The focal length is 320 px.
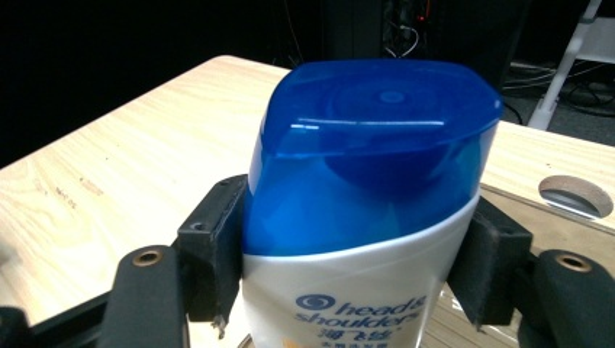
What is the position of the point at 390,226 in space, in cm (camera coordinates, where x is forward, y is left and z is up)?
(6.5, -1.7, -1.1)

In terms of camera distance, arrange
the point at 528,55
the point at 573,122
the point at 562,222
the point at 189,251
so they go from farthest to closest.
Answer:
1. the point at 528,55
2. the point at 573,122
3. the point at 562,222
4. the point at 189,251

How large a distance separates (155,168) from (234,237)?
1.006 feet

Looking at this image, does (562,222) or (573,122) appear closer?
(562,222)

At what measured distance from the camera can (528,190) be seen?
0.268m

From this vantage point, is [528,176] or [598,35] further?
[598,35]

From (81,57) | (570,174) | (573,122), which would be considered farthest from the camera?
(573,122)

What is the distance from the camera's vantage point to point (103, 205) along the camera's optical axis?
1.038 feet

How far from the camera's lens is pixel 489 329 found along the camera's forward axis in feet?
0.633

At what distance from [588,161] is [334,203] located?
0.334m

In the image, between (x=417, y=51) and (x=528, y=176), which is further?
(x=417, y=51)

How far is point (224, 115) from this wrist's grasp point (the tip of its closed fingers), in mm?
330

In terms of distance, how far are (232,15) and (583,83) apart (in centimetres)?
162.2

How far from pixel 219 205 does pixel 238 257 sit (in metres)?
0.015

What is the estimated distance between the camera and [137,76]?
0.840 metres

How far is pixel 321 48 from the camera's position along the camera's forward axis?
1.414m

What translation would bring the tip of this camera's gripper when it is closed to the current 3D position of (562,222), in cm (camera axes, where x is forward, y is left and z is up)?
(5.1, -12.5, -1.9)

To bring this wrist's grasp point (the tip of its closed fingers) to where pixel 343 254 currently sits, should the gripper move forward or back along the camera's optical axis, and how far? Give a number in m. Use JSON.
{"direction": "back", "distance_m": 0.045}

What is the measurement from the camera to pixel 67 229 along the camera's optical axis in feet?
0.979

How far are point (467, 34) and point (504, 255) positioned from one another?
147.7cm

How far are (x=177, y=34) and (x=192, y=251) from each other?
0.994m

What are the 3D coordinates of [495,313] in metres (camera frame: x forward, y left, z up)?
(0.073, -0.044, -0.033)

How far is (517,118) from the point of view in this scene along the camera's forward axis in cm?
137.5

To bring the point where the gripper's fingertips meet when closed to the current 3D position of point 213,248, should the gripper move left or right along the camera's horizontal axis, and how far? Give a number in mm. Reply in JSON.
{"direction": "left", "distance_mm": 29}

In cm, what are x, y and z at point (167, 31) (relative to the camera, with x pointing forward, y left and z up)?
(87.0, 38.7, 39.6)

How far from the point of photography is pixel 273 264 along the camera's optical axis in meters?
0.073

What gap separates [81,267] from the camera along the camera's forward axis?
0.871ft
